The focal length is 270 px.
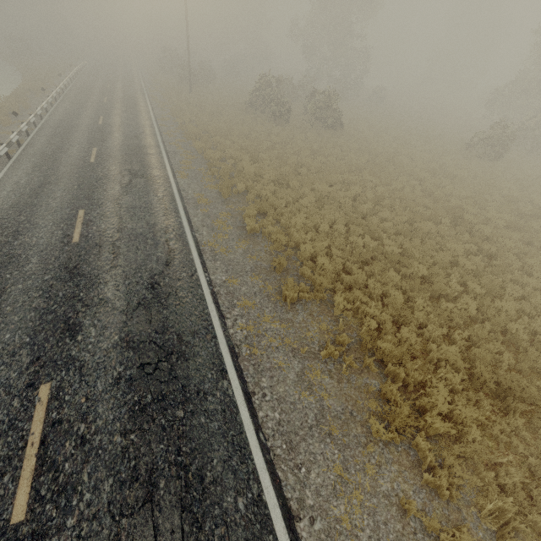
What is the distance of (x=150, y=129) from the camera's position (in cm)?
1947

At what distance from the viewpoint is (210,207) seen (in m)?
12.1

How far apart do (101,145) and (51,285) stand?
1205cm

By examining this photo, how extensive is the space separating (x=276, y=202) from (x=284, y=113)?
16701 millimetres

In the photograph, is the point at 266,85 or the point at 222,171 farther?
the point at 266,85

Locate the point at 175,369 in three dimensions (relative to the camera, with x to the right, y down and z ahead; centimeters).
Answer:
(-213, 222, 605)

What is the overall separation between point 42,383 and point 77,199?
833cm

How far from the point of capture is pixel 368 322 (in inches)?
300

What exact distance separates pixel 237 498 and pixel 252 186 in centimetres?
1222

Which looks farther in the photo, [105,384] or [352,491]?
[105,384]

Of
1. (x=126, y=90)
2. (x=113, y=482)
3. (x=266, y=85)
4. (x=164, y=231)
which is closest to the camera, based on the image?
(x=113, y=482)

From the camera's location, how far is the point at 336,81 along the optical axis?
34.0 metres

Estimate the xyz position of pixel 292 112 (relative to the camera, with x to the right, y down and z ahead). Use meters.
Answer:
(2.23, -16.30, 27.97)

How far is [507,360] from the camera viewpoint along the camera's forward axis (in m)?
7.55

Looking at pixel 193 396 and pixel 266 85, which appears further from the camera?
pixel 266 85

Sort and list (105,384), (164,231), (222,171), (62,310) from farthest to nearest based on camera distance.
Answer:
1. (222,171)
2. (164,231)
3. (62,310)
4. (105,384)

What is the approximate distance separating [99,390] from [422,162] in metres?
22.2

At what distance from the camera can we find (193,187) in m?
13.5

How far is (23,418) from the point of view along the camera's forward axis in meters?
5.02

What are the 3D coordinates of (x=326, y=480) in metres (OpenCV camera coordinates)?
(1.03, 3.85, 4.95)
